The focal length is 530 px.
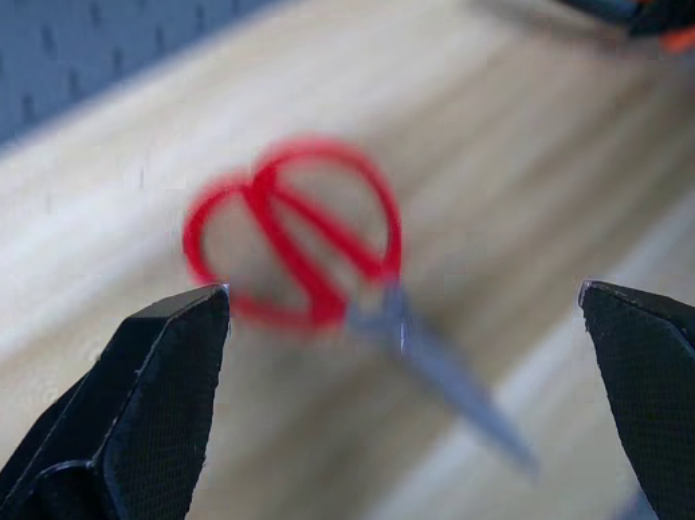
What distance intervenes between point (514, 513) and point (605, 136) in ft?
0.568

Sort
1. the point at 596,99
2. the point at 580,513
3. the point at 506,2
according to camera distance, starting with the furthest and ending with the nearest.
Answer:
the point at 506,2 > the point at 596,99 > the point at 580,513

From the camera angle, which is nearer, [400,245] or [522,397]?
[522,397]

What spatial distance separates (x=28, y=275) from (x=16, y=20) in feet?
0.390

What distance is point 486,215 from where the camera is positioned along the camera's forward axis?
22.5 cm

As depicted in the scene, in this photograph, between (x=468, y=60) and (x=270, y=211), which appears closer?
(x=270, y=211)

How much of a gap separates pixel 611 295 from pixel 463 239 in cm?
12.7

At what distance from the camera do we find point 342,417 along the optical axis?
0.604 feet

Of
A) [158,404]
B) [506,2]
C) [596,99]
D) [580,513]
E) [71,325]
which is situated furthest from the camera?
[506,2]

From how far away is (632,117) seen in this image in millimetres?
248

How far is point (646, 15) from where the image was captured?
23.7cm

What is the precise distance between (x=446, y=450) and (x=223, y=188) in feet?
0.474

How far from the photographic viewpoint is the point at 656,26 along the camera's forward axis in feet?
0.775

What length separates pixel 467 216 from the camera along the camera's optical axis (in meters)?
0.226

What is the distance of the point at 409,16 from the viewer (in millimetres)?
299

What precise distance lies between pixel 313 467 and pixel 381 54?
0.696 ft

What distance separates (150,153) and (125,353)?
0.663ft

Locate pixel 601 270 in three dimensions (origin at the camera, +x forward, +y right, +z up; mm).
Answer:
(209, 102, -4)

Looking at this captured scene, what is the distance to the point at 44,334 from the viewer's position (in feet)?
0.673

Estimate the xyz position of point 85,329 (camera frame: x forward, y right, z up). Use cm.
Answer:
(20.5, -10.1, -2.7)

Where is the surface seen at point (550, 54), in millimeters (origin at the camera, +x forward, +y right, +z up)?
(275, 107, 109)

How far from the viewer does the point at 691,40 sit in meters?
0.239

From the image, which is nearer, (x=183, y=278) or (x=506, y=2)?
(x=183, y=278)
